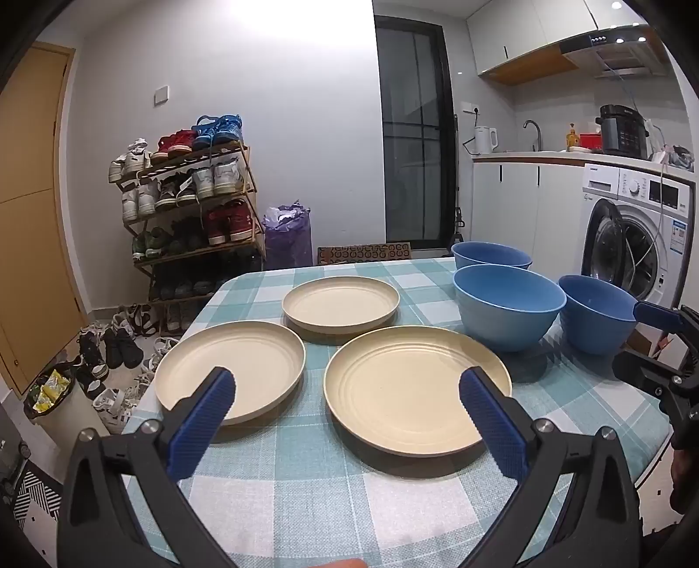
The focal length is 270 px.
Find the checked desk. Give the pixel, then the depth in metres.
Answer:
(306, 493), 0.171 metres

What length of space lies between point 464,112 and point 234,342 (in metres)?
2.351

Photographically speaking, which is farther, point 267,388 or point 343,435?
point 267,388

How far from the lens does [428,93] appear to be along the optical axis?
1665 millimetres

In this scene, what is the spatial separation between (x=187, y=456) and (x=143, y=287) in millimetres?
1775

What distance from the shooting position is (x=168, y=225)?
1122 mm

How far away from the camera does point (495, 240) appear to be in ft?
5.927

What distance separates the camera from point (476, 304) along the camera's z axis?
282 mm

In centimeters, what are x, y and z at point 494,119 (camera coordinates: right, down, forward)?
(128.8, -149.9, 174.1)

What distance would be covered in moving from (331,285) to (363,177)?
3.063 feet

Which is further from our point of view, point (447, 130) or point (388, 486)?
point (447, 130)

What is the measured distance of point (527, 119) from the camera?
1608 millimetres

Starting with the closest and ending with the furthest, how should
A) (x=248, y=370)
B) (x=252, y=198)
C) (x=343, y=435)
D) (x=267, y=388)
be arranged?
(x=343, y=435) < (x=267, y=388) < (x=248, y=370) < (x=252, y=198)

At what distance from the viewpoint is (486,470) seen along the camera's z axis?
16.9 centimetres

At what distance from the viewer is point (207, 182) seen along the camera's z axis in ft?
3.019

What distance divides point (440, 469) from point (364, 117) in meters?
1.404

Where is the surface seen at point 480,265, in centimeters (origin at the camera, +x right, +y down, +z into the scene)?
(21.1, -3.9, 38.8)

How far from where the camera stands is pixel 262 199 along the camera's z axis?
49.13 inches
